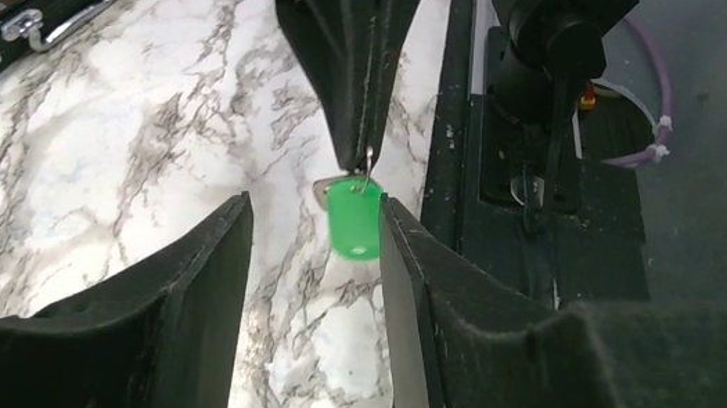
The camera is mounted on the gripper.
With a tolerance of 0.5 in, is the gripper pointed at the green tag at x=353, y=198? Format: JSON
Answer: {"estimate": false}
